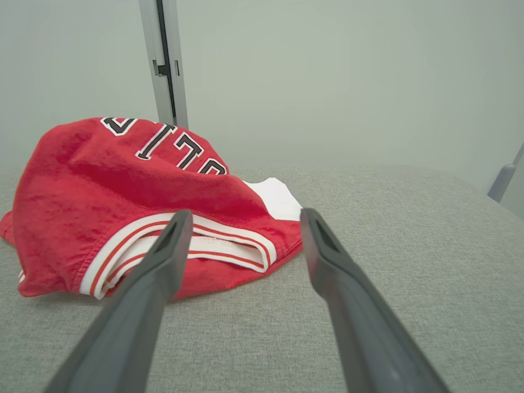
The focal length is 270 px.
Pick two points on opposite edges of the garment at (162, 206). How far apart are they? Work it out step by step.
Real size ≈ 27.5 cm
Edges: (12, 208), (300, 206)
Size in the image = sqrt((300 - 12)^2 + (208 - 206)^2) = 288 px
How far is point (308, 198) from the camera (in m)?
0.359
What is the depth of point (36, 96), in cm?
71.5
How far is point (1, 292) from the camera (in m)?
0.233
